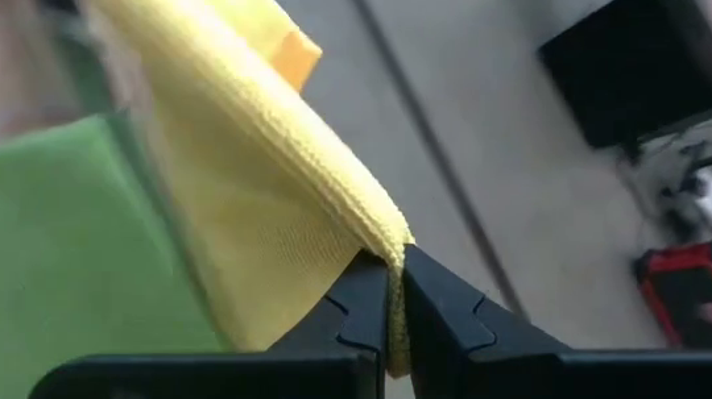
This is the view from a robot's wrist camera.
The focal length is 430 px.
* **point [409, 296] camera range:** 9 cm.
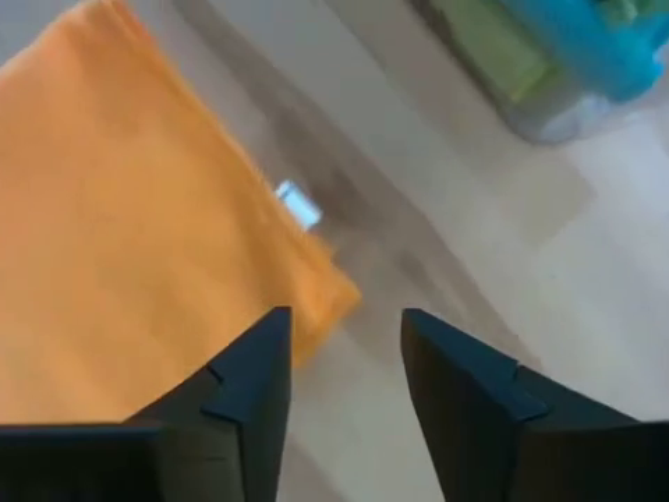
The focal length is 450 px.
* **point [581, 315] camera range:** 21 cm.
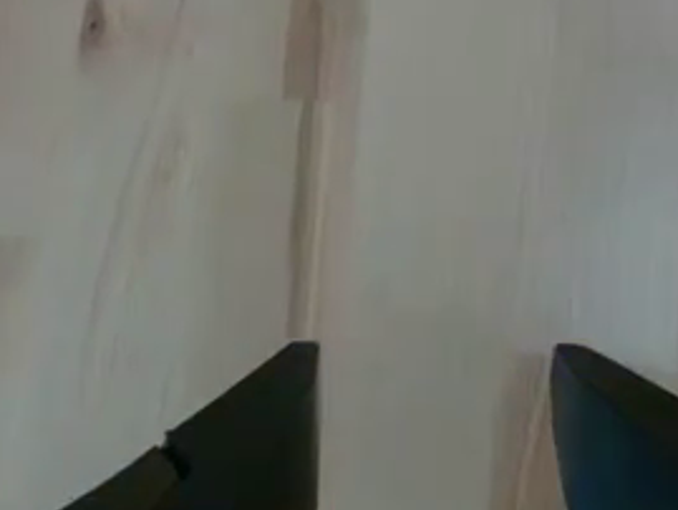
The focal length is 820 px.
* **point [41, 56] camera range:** 25 cm.
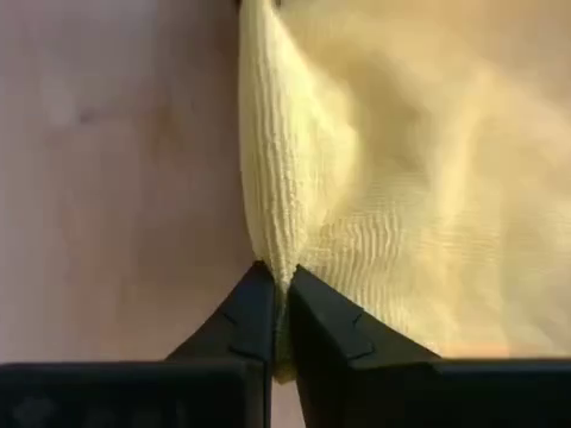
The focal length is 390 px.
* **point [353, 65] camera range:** 13 cm.
